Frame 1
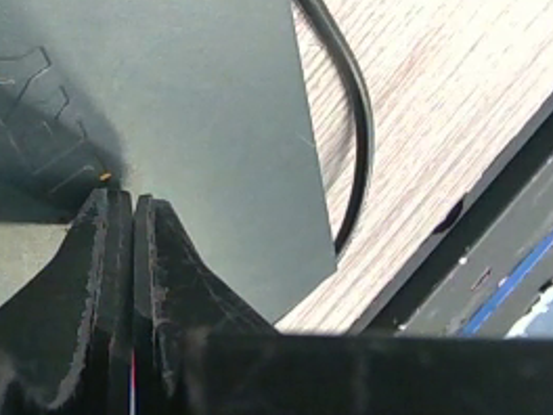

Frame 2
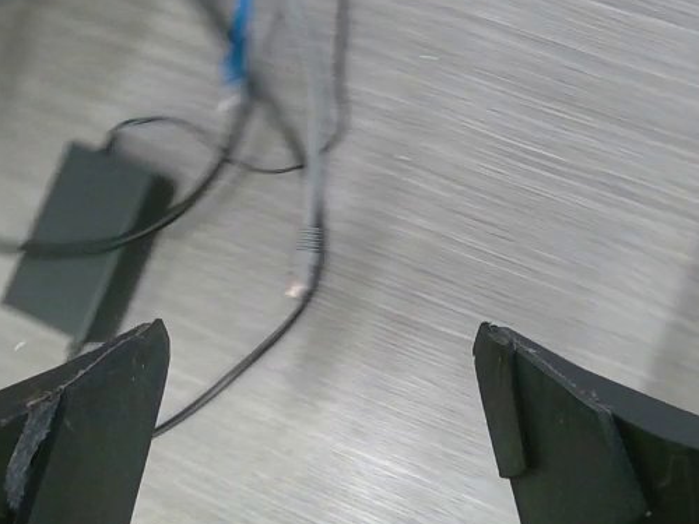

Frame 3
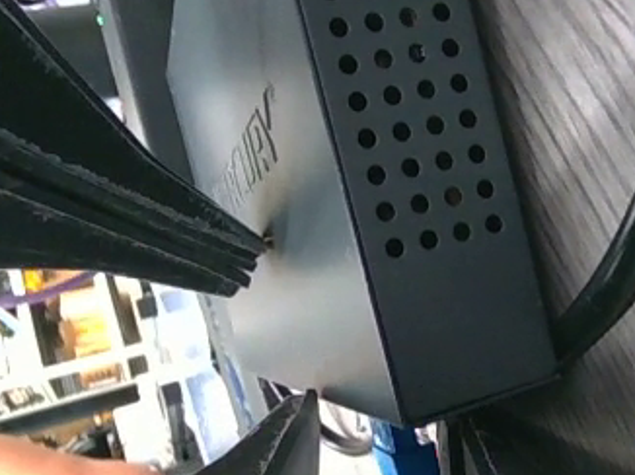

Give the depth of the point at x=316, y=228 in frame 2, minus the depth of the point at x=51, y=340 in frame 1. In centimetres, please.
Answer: 25.0 centimetres
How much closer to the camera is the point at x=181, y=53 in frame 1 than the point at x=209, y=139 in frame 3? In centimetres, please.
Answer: 6.6 centimetres
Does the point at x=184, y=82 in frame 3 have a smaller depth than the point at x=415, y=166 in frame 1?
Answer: yes
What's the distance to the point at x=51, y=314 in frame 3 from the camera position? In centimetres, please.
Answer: 370.0 centimetres
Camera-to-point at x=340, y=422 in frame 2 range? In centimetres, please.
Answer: 31.9 centimetres
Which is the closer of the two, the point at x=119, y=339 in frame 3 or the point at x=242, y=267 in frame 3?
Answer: the point at x=242, y=267 in frame 3
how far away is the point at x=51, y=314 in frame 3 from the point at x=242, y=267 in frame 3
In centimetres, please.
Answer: 376.8 centimetres
